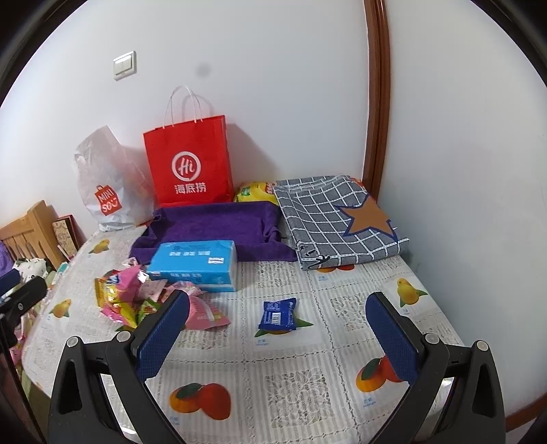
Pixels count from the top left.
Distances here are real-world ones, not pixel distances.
* **dist the point at (222, 290) to the point at (255, 381):** 6.6 in
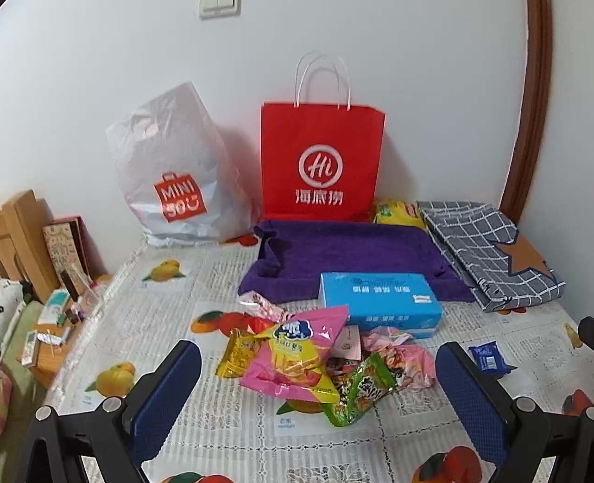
* **dist the point at (459, 122) to the point at (132, 286):** 31.4 in
